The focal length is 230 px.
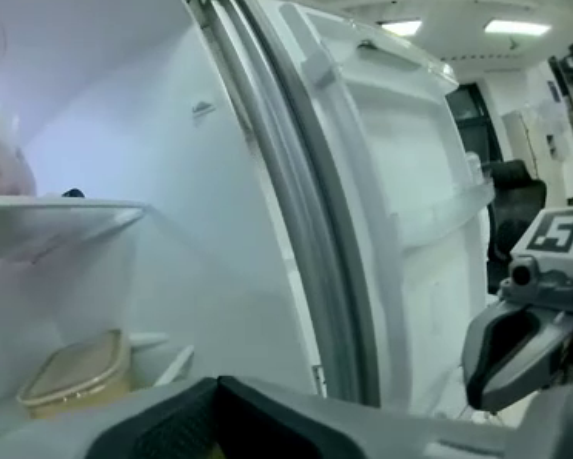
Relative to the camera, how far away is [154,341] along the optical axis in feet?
0.86

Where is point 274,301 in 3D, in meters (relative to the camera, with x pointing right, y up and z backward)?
(-0.012, -0.084, -0.268)

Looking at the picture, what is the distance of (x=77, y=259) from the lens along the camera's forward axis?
9.97 inches

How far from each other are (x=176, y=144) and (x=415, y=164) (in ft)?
1.22

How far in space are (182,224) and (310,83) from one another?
225 millimetres

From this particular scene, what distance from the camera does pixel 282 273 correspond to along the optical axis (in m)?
0.27

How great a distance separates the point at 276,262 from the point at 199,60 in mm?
270

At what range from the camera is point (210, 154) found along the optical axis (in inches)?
10.21

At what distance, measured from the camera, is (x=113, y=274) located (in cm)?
25.8

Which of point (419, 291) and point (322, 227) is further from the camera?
point (419, 291)

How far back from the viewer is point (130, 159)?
0.832 feet

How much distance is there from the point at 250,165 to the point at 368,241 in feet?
0.53

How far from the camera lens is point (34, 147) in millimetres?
241

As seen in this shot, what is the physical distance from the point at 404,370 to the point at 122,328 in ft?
1.35

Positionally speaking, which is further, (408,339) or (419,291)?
(419,291)

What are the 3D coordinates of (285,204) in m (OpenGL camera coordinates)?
(-0.001, 0.029, -0.268)

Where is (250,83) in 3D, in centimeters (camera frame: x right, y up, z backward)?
(-3.4, 17.2, -25.5)

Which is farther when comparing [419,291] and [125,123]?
[419,291]

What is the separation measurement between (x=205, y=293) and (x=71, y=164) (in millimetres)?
284

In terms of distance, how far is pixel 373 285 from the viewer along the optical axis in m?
0.27

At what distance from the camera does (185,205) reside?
10.24 inches
